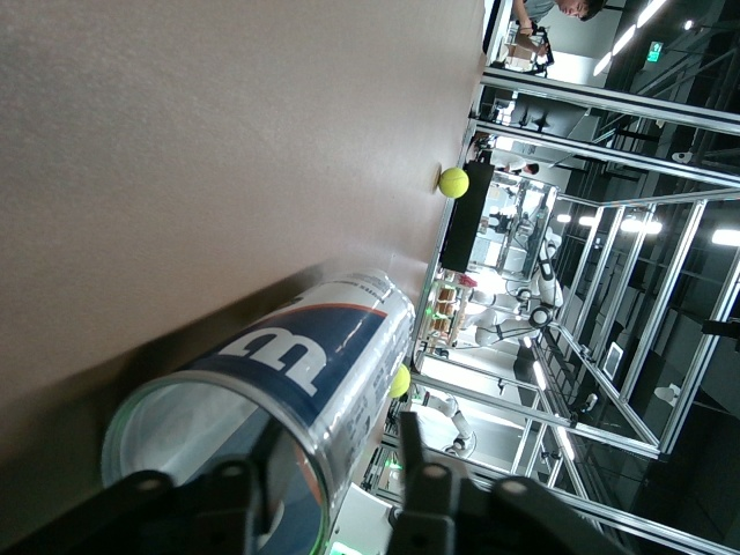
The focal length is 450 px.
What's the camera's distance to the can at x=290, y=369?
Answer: About 151 millimetres.
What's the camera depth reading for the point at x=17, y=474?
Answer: About 111 millimetres.
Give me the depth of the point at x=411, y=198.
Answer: About 652 millimetres.
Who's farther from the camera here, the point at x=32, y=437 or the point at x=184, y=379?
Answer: The point at x=184, y=379.
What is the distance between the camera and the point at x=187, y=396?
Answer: About 167 millimetres.
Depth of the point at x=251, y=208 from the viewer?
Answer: About 194 millimetres.
